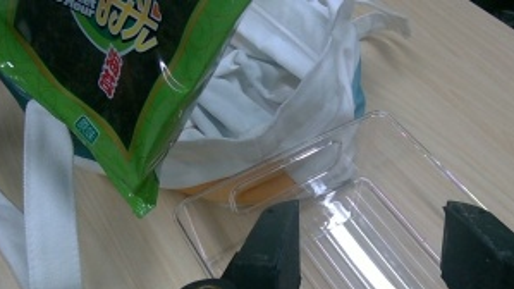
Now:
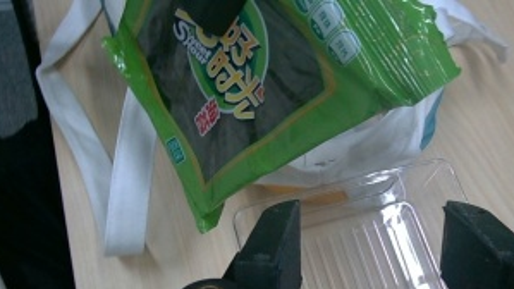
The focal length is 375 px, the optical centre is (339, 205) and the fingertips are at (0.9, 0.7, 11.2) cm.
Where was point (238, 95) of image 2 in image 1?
[134, 27]
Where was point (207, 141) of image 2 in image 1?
[117, 101]
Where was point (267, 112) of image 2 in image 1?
[168, 31]
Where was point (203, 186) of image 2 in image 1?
[126, 153]
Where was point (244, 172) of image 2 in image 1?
[163, 107]
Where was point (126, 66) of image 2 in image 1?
[12, 63]
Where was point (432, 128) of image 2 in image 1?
[361, 99]
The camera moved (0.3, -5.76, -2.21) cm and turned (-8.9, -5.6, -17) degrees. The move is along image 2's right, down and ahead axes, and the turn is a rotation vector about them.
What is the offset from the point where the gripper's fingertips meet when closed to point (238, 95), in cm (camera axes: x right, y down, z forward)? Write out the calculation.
Same point in image 1: (134, 27)
Lens distortion: small
Corrected for the turn = (134, 27) rotated by (8.9, 5.6, 17) degrees = (233, -93)
Parallax in y = -93 − 95 = -188 px
Pixels from centre = -93 − 205 = -298 px
Depth = (focal length × move down − pixels from centre × move ahead) ÷ parallax = (375 × (-5.76) − (-298) × (-2.21)) ÷ (-188) = (-2160 − 658.58) ÷ (-188) = -2818.58 ÷ (-188) = 15.0 cm
Right of the camera = (x − centre x) × depth ÷ focal length = (238 − 339) × 15.0 ÷ 375 = -4.0 cm
Down from the camera = (y − centre y) × depth ÷ focal length = (95 − 205) × 15.0 ÷ 375 = -4.4 cm
Offset = (right, down, depth) − fingertips = (-4.0, -4.4, 15.0) − (0.9, 0.7, 11.2) = (-4.9, -5.1, 3.8) cm
Between the fingers? no
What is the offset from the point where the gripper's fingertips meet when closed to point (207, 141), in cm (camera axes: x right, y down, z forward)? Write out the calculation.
Same point in image 1: (117, 101)
Lens distortion: small
Corrected for the turn = (117, 101) rotated by (8.9, 5.6, 17) degrees = (199, -15)
Parallax in y = -15 − 141 = -156 px
Pixels from centre = -15 − 205 = -220 px
Depth = (focal length × move down − pixels from centre × move ahead) ÷ parallax = (375 × (-5.76) − (-220) × (-2.21)) ÷ (-156) = (-2160 − 486.2) ÷ (-156) = -2646.2 ÷ (-156) = 17.0 cm
Right of the camera = (x − centre x) × depth ÷ focal length = (207 − 339) × 17.0 ÷ 375 = -6.0 cm
Down from the camera = (y − centre y) × depth ÷ focal length = (141 − 205) × 17.0 ÷ 375 = -2.9 cm
Offset = (right, down, depth) − fingertips = (-6.0, -2.9, 17.0) − (0.9, 0.7, 11.2) = (-6.9, -3.6, 5.8) cm
Between the fingers? no
